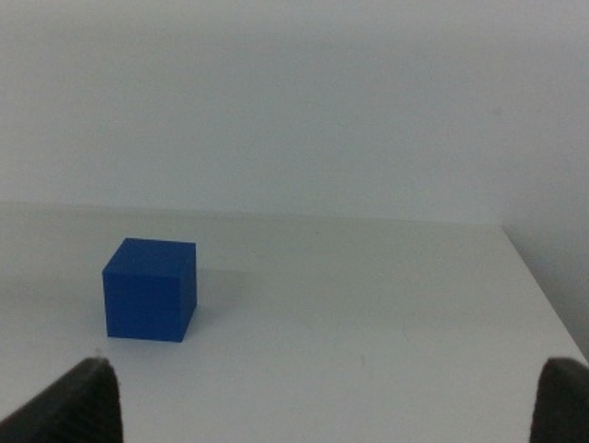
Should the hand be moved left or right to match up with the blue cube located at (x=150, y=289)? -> Left
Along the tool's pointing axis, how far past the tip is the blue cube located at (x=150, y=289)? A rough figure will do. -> 12 inches
